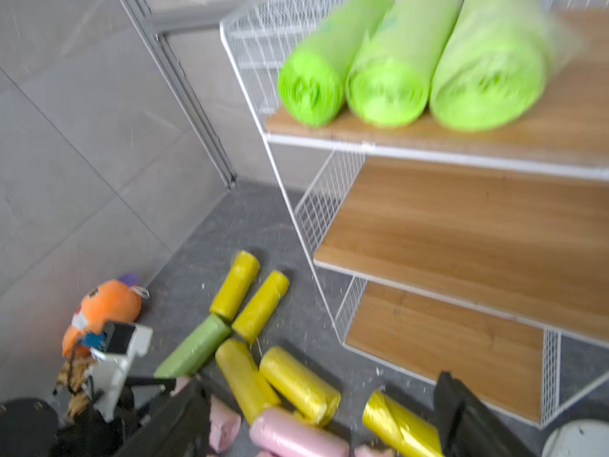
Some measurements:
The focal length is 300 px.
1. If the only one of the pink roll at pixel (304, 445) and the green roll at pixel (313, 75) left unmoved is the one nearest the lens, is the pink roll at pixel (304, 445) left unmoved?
no
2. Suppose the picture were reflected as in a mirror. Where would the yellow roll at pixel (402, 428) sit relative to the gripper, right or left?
left
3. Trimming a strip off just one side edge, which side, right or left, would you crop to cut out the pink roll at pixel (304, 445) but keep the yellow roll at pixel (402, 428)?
left
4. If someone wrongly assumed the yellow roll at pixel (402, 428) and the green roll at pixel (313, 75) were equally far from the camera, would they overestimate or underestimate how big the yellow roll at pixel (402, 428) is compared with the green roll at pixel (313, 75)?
underestimate
